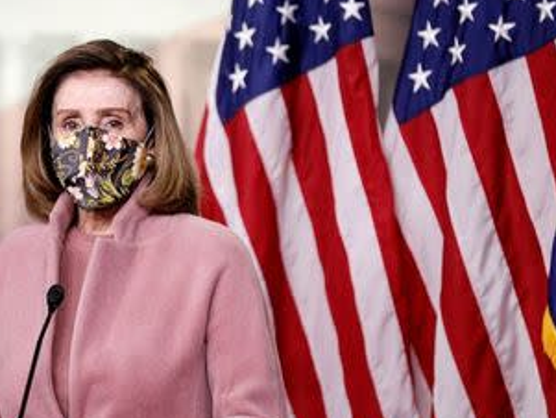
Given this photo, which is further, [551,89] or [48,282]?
[551,89]

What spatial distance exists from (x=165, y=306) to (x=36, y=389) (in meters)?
0.25

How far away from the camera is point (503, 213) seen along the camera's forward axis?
29.3ft

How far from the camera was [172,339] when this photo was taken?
6.65 meters

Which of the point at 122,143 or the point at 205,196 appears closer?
the point at 122,143

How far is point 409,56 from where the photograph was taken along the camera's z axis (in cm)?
919

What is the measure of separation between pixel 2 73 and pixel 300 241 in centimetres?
186

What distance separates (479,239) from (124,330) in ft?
7.59

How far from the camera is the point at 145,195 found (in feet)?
22.8

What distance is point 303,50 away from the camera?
9.26m

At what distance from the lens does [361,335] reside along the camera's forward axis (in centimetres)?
894

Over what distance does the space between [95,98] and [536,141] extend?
218 cm

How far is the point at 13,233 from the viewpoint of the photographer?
23.5 ft

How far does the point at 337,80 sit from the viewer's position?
9197 mm

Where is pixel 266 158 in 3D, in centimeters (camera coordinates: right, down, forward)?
(-2, -11, 914)

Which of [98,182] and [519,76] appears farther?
[519,76]

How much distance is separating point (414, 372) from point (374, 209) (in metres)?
0.40

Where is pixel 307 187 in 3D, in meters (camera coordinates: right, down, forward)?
(0.07, -0.05, 9.17)

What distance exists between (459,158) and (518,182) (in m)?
0.14

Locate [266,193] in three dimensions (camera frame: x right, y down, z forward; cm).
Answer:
(-2, -4, 912)

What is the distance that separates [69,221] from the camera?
704 cm
